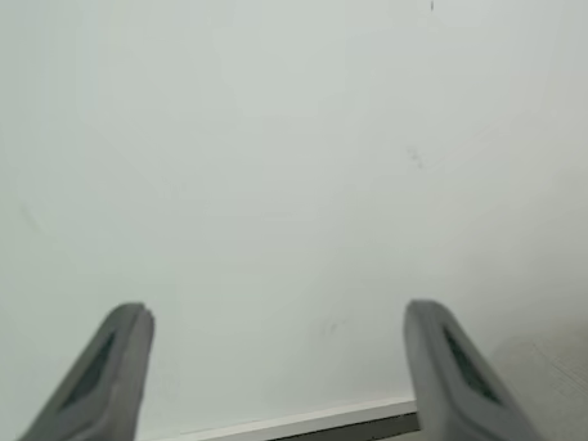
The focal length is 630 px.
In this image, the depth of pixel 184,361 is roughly 727 millimeters.
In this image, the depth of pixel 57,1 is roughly 536 millimeters.
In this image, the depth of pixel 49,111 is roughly 564 millimeters.
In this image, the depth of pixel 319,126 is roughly 686 millimeters.
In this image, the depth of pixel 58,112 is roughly 568 millimeters.
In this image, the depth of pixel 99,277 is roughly 643 millimeters.
